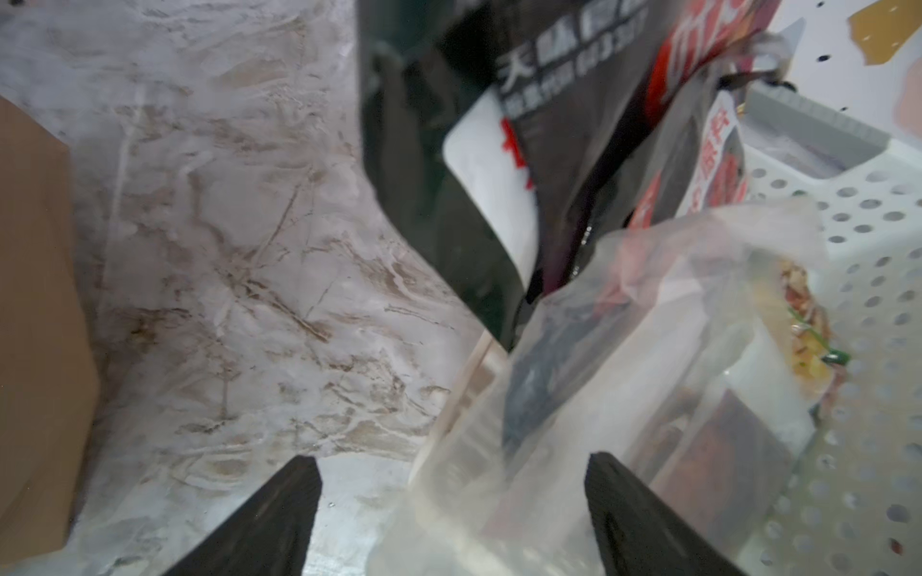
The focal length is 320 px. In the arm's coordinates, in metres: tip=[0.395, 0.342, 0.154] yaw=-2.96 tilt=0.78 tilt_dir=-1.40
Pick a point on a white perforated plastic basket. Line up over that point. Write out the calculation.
White perforated plastic basket: at (808, 531)
Spot straight below the gripper: (453, 430)
Error right in the picture ≈ 0.193 m
Error up in the picture ≈ -0.043 m
Picture right, in the arm's axes = (cos(yaw), sin(yaw)) = (cos(-2.96), sin(-2.96)) = (-0.984, -0.181)
Picture up, in the arm's axes = (-sin(yaw), cos(yaw)) = (0.181, -0.984)
Move = error right * picture right + error up * picture up = 0.193 * (-0.984, -0.181) + (-0.043) * (0.181, -0.984) = (-0.198, 0.007) m
New position = tip + move = (0.395, 0.342) + (-0.198, 0.007) = (0.197, 0.349) m
Length of the move = sqrt((-0.198)^2 + 0.007^2) = 0.198 m
Lined up before the move (within 0.02 m)? 0.198 >= 0.02, so no
